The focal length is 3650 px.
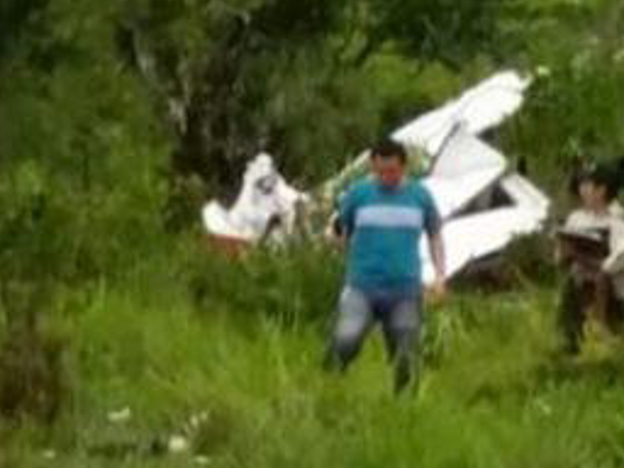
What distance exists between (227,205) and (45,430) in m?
20.9

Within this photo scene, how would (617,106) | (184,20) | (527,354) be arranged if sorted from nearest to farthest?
1. (527,354)
2. (617,106)
3. (184,20)

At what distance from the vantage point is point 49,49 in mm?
45794

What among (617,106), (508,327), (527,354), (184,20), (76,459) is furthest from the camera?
(184,20)

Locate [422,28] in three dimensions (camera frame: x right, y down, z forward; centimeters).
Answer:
(159, -295, 5229)

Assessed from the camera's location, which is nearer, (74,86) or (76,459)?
(76,459)

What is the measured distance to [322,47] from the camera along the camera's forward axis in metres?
49.4

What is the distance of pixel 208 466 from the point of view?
13.7m

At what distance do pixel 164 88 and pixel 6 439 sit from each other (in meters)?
33.9

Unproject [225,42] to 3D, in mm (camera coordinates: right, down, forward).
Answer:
(-1115, -2468, 47159)

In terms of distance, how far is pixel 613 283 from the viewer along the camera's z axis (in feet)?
59.9

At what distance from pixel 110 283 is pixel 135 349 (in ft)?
8.23

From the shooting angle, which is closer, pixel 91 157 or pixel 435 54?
pixel 91 157

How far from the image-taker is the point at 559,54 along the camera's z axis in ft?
119

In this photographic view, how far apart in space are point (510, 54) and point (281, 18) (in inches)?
214

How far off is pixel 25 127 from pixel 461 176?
10632 mm

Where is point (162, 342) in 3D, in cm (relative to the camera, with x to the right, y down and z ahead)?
(-76, 55, 1846)

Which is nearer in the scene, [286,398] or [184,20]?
[286,398]

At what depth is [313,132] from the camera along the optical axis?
160ft

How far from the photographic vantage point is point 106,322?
19.2m

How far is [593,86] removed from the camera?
30.8 metres

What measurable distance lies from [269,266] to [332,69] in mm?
27986

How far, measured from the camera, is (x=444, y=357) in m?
18.8
